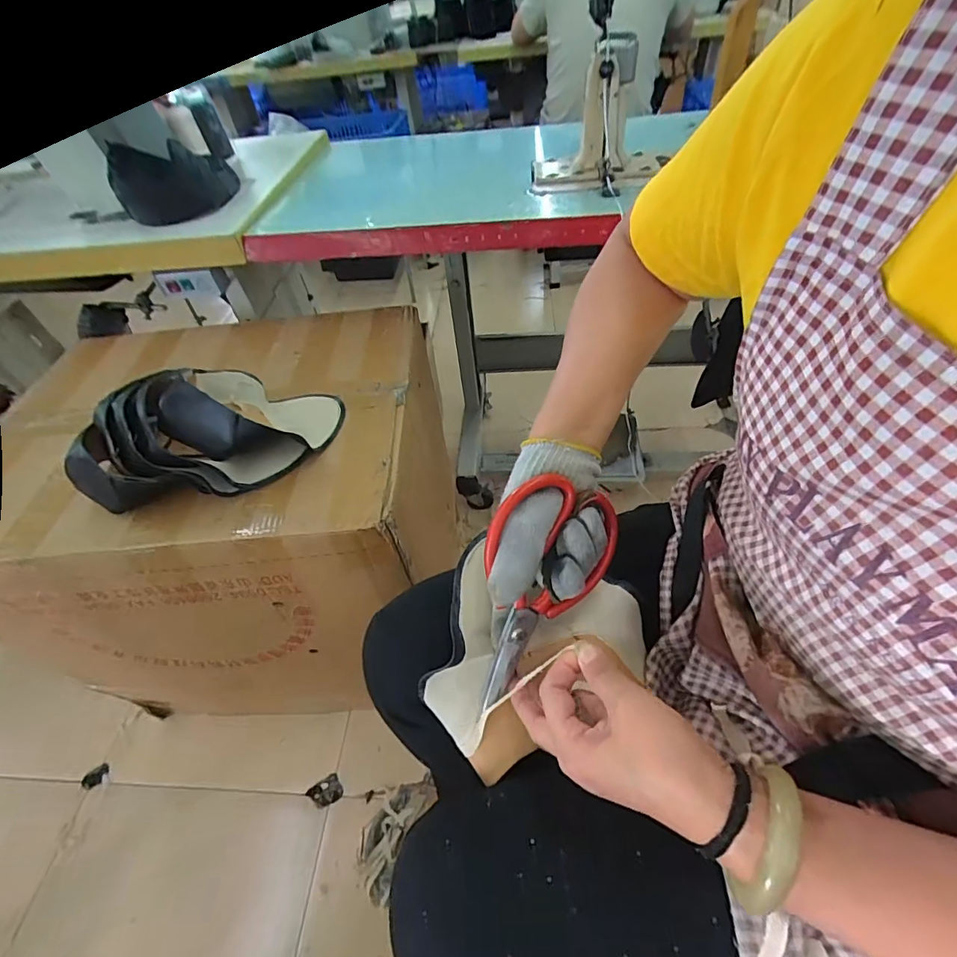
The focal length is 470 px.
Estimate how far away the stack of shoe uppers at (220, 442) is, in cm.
59.3
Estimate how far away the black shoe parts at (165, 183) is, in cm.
84.4
